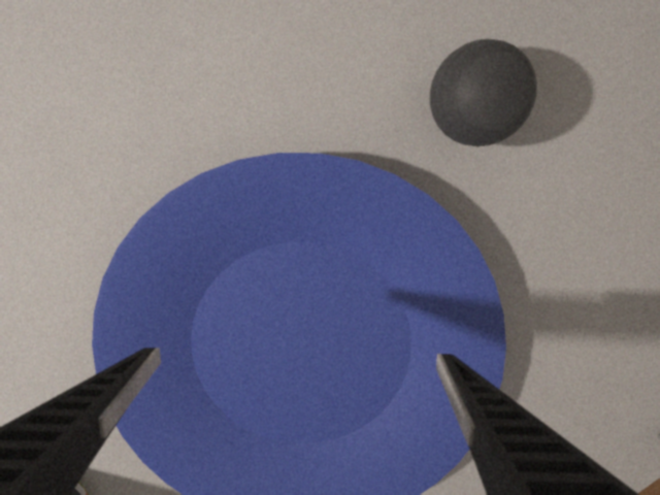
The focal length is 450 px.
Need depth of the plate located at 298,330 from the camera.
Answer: 8.5 inches
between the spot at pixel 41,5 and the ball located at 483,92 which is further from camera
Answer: The spot at pixel 41,5
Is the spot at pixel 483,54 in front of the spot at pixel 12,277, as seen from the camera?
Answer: Yes
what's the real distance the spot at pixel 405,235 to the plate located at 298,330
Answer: 2.7 inches
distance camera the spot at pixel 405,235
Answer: 7.7 inches
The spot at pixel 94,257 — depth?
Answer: 8.3 inches
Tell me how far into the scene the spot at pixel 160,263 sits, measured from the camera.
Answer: 7.8 inches
